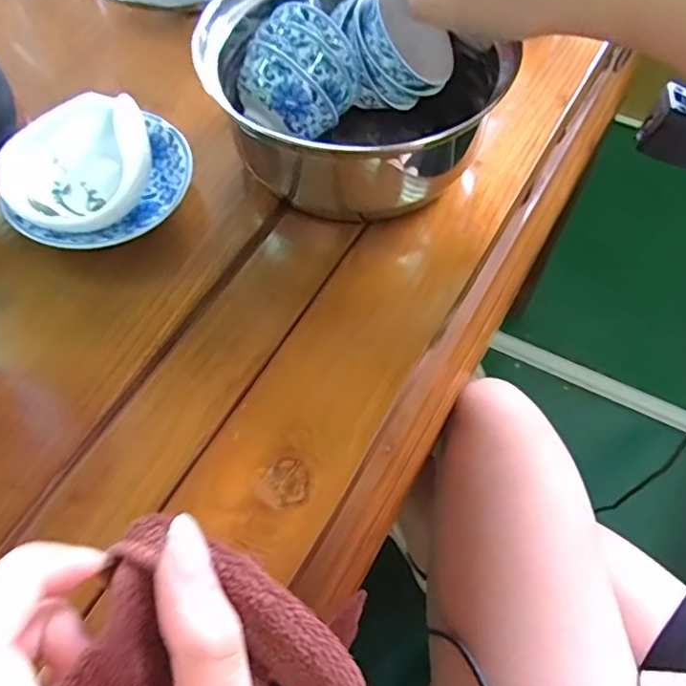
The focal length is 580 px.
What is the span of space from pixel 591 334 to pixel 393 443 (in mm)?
1024

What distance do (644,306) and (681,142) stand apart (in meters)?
1.028

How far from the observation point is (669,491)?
1.170m

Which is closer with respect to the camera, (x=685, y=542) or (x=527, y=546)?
(x=527, y=546)

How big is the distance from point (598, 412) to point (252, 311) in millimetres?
1090

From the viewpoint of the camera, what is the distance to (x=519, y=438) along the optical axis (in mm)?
450

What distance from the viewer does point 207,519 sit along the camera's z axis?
0.813 ft

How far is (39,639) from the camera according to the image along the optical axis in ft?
0.457

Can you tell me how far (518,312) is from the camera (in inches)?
50.67

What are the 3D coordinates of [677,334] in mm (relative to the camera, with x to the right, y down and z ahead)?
(725, -15, 1257)

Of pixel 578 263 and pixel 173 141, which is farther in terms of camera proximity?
pixel 578 263

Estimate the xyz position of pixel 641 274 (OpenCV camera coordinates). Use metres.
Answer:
(0.608, -0.136, 1.193)

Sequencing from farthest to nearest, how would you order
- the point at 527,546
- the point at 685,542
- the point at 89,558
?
the point at 685,542, the point at 527,546, the point at 89,558

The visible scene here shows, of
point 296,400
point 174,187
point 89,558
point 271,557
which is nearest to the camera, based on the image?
point 89,558

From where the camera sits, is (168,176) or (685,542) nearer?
(168,176)

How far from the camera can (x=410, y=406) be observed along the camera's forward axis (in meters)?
0.429

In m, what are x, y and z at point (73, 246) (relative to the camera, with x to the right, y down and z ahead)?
(-0.140, -0.049, 0.308)

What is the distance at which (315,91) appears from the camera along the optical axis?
32.4 centimetres

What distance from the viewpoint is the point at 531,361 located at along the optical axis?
1245 mm

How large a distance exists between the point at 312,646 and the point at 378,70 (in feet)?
0.973

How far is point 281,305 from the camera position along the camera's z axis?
307 millimetres

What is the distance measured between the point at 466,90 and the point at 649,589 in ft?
1.265

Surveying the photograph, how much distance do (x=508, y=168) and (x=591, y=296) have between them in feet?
3.224
